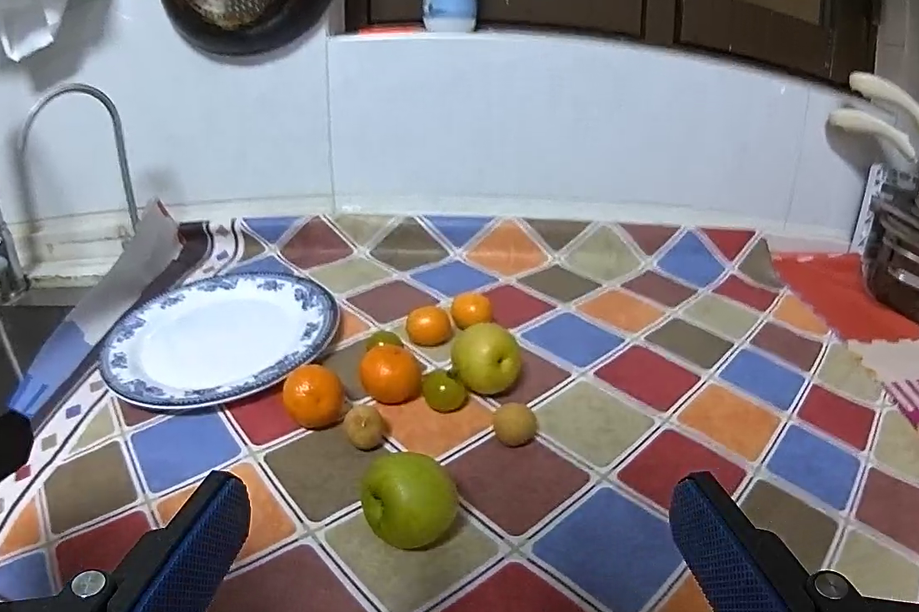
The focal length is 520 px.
Input: Which side edge, left or right, would the empty blue-rimmed white plate @ (137, 370) leave the frame through if it took the shortest horizontal path out? Format: JSON
Output: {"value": "left"}
Input: Is the empty blue-rimmed white plate @ (137, 370)'s pixel x-coordinate less than half the image width? Format: JSON
Output: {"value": "yes"}
